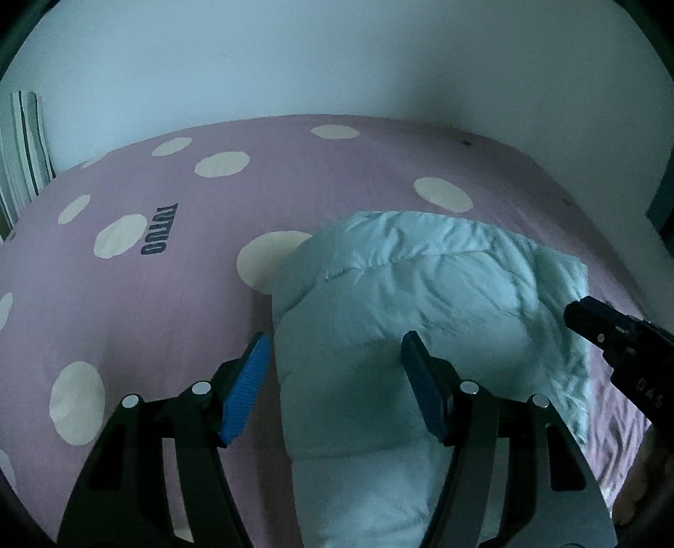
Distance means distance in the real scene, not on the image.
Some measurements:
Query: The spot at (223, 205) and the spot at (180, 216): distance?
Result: 0.061 m
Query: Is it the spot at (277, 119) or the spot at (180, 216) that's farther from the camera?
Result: the spot at (277, 119)
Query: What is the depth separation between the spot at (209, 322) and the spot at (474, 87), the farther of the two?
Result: 0.323 m
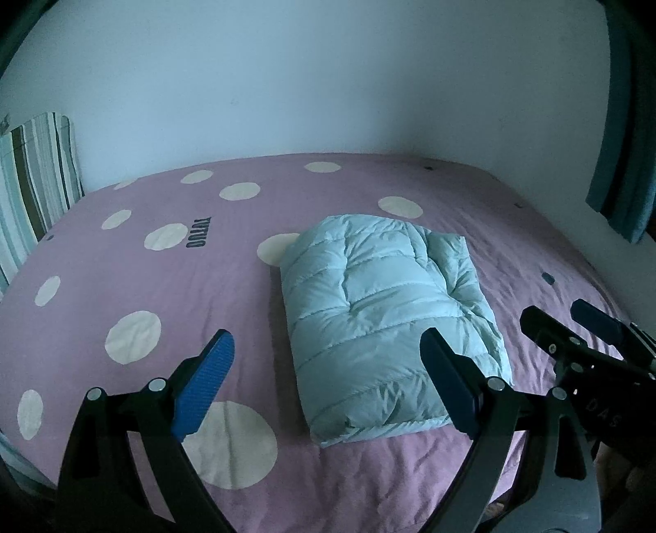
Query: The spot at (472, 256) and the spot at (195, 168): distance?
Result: 0.823 m
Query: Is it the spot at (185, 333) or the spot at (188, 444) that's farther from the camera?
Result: the spot at (185, 333)
